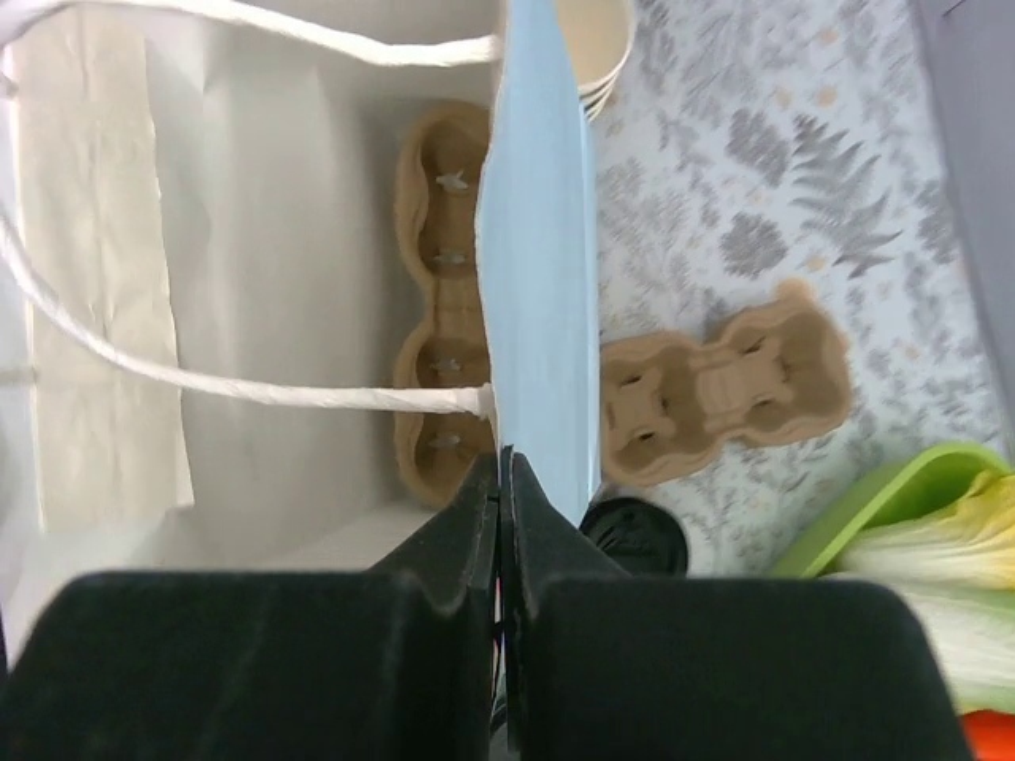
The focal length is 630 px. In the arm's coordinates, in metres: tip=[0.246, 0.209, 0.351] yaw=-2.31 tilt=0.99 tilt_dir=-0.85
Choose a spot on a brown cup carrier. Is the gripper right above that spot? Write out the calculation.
Brown cup carrier: at (769, 384)
Going straight down, the gripper lands at: (434, 459)
Offset right in the image ~ 0.269 m
Offset up in the image ~ 0.063 m
Image right, in the arm's axes = (cos(yaw), sin(yaw)) = (cos(-2.31), sin(-2.31)) = (-0.674, -0.739)
Image up, in the arm's axes = (-sin(yaw), cos(yaw)) = (0.739, -0.674)
Move = offset right * image right + offset up * image up = 0.269 * (-0.674, -0.739) + 0.063 * (0.739, -0.674) = (-0.135, -0.241) m
New position = tip + move = (0.246, 0.209) + (-0.135, -0.241) = (0.111, -0.032) m
Length of the move = sqrt((-0.135)**2 + (-0.241)**2) = 0.276 m
Lined up (within 0.02 m)? 0.276 >= 0.02, so no
